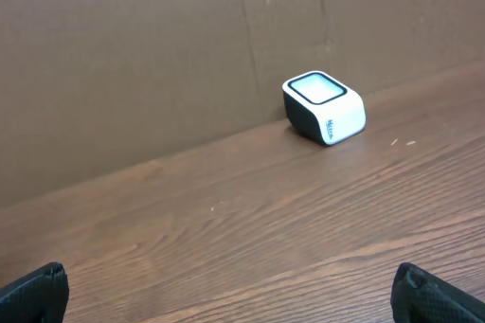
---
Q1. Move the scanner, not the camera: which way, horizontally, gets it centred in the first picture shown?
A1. left

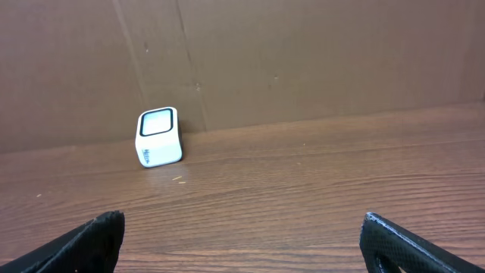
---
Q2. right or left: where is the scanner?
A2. left

